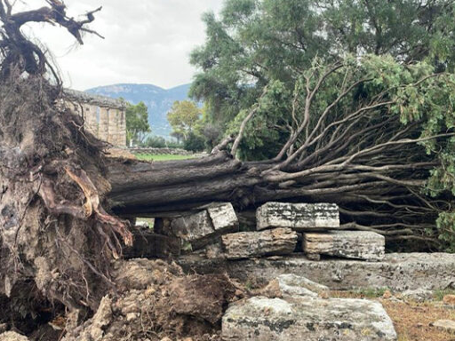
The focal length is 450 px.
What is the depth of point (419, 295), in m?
5.301
